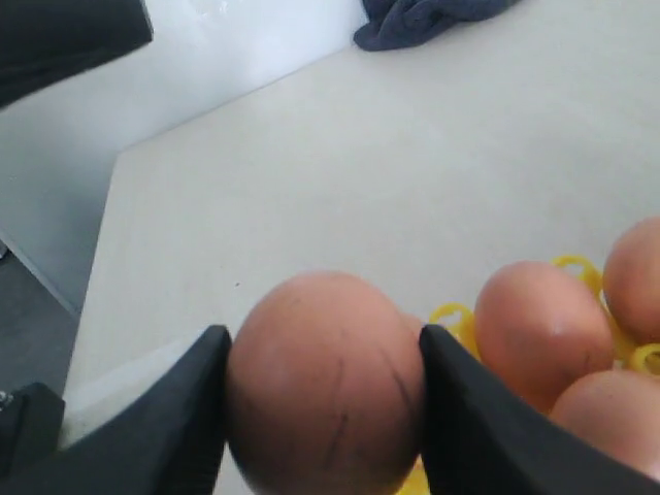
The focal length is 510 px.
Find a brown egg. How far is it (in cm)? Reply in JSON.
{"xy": [324, 382], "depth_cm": 8.7}
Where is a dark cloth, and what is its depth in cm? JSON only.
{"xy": [399, 23], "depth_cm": 55.2}
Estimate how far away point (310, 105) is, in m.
0.534
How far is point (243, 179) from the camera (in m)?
0.453
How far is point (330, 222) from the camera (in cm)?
35.6
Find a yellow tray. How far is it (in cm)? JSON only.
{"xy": [642, 360], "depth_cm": 15.5}
